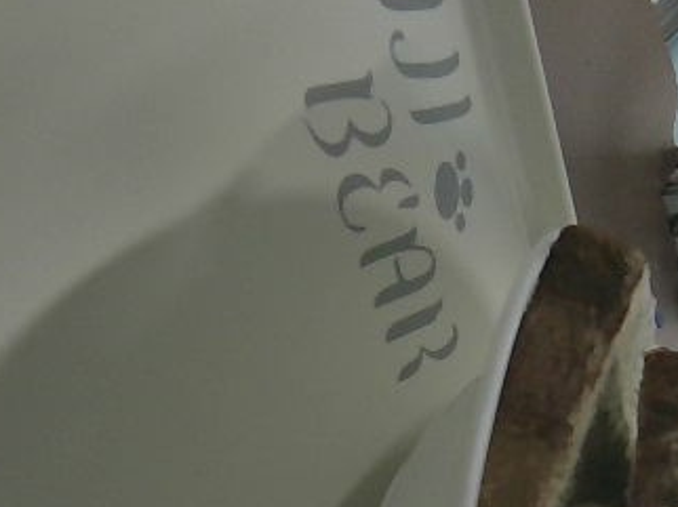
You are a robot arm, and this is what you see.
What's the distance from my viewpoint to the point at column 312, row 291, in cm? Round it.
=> 21 centimeters
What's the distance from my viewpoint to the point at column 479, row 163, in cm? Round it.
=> 27 centimeters
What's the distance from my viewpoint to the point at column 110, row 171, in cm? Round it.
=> 17 centimeters
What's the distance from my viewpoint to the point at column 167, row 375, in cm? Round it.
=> 18 centimeters
